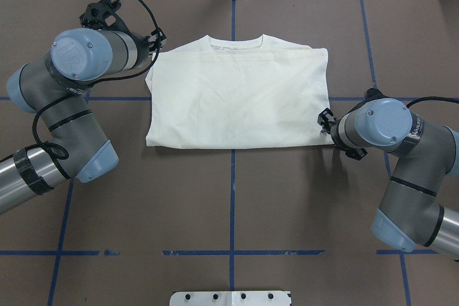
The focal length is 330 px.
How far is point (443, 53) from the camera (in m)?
0.967
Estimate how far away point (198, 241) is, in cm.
76.5
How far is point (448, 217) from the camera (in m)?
0.523
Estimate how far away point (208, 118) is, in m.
0.860
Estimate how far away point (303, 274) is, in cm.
74.0
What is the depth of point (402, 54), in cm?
95.7
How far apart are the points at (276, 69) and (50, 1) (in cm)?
74.3
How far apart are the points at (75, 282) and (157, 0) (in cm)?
81.7
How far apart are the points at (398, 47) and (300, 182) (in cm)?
52.1
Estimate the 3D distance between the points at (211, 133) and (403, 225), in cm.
48.7
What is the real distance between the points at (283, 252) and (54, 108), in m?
0.561
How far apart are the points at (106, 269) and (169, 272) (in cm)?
14.3
